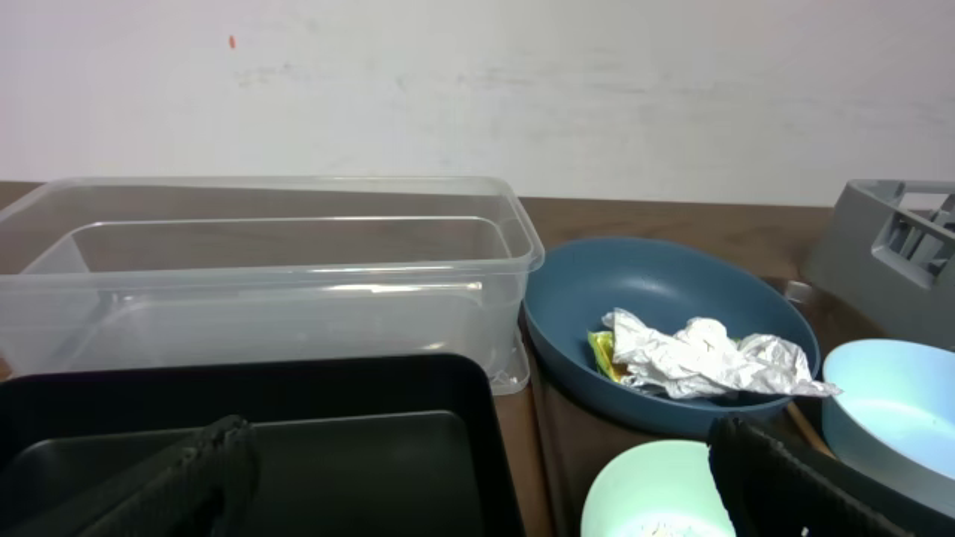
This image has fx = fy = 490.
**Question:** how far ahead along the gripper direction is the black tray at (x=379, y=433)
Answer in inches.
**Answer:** 5.8 inches or so.

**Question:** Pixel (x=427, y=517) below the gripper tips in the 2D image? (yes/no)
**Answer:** Yes.

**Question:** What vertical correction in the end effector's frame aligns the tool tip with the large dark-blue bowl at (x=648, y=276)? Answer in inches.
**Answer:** The gripper should go 4.7 inches down.

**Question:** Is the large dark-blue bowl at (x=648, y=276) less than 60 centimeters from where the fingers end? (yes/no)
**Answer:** yes

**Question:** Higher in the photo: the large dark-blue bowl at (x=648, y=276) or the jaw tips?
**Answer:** The large dark-blue bowl at (x=648, y=276) is higher in the photo.

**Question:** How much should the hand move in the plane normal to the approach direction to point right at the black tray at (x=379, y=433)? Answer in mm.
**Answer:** Move the gripper 61 millimeters to the left and 145 millimeters down.

